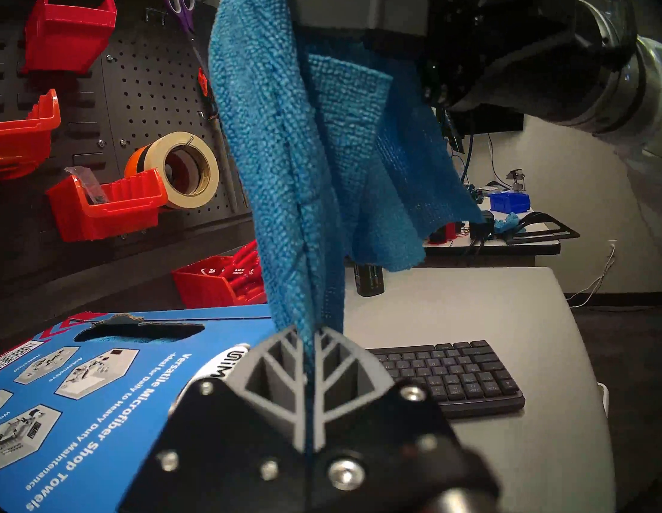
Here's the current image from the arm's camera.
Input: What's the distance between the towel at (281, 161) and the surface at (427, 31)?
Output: 7.7 centimeters
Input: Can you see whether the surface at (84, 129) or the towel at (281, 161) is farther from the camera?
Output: The surface at (84, 129)
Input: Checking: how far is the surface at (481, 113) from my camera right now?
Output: 197.6 centimeters
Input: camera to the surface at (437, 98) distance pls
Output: 12.7 centimeters
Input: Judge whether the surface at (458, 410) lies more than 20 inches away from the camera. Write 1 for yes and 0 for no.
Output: 0
